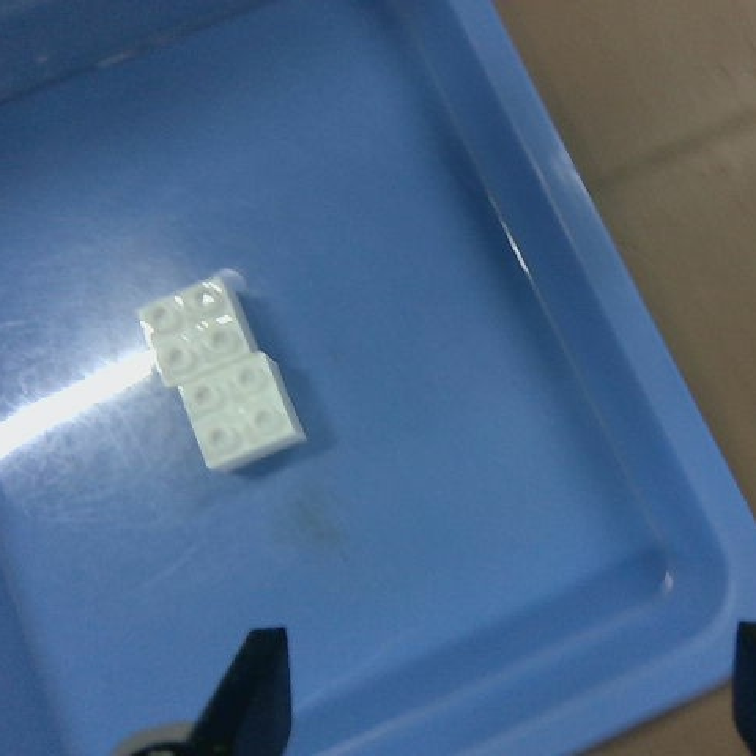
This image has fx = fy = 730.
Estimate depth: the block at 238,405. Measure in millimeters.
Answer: 253mm.
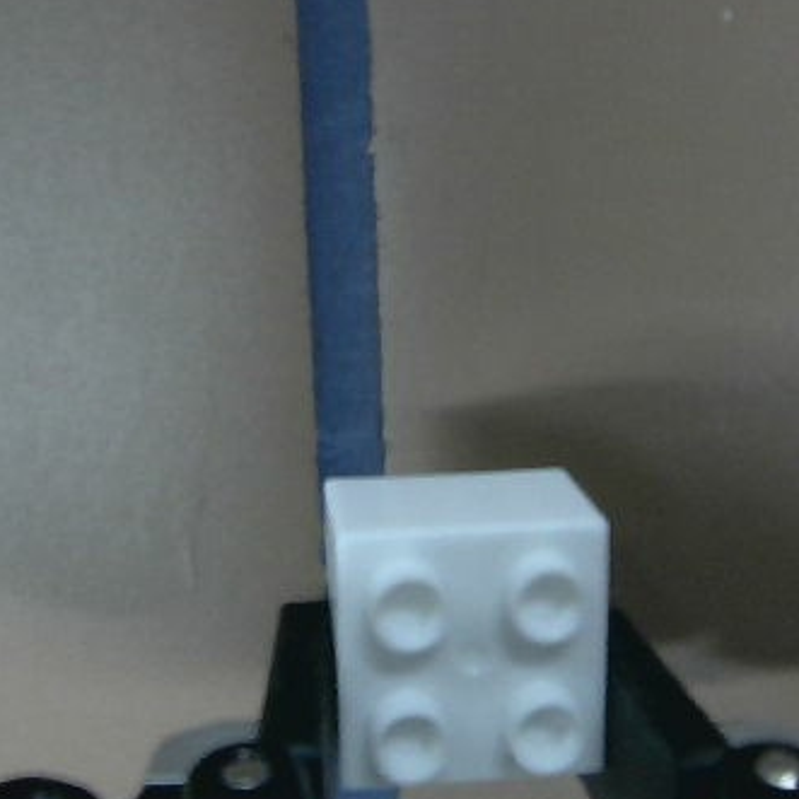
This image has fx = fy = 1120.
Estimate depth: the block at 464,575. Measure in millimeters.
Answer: 134mm.
